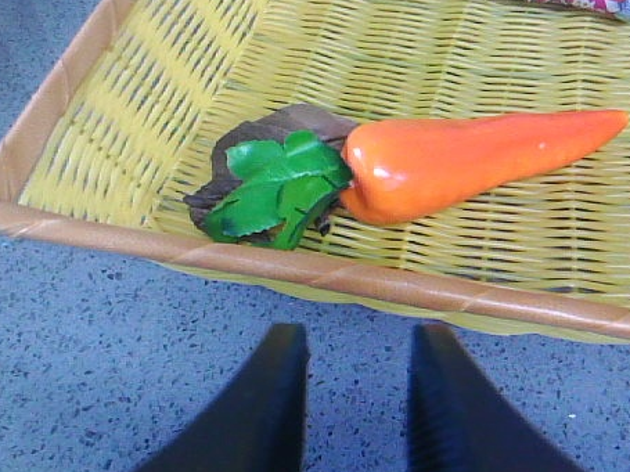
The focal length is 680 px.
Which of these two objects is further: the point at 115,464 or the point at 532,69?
the point at 532,69

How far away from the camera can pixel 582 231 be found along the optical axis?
282 millimetres

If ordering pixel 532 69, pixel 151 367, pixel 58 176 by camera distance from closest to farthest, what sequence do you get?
pixel 58 176
pixel 151 367
pixel 532 69

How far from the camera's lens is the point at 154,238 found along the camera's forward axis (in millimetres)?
215

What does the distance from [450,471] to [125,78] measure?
0.24m

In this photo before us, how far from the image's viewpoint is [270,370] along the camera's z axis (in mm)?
95

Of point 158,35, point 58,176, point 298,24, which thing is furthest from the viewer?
point 298,24

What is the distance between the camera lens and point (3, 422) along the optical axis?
27.2 centimetres

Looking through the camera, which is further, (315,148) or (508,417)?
(315,148)

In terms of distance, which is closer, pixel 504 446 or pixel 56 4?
pixel 504 446

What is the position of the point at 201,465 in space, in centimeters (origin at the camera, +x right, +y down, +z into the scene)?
(-1.2, 2.4, 7.3)

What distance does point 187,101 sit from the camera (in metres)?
0.33

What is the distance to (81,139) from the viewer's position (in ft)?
0.88

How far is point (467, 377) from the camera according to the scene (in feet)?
0.31

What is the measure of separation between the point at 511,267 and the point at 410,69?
13.0cm

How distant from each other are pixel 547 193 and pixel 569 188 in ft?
0.04

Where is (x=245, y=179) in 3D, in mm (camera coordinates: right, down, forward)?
(-27, -22, 271)

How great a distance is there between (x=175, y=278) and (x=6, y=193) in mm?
86

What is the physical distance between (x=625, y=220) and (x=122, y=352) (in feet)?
0.71

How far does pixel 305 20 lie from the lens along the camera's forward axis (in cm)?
37.6

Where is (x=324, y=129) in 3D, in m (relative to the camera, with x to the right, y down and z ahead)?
(0.004, -0.046, 0.292)

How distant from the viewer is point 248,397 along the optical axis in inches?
3.47

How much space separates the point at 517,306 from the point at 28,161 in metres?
0.17
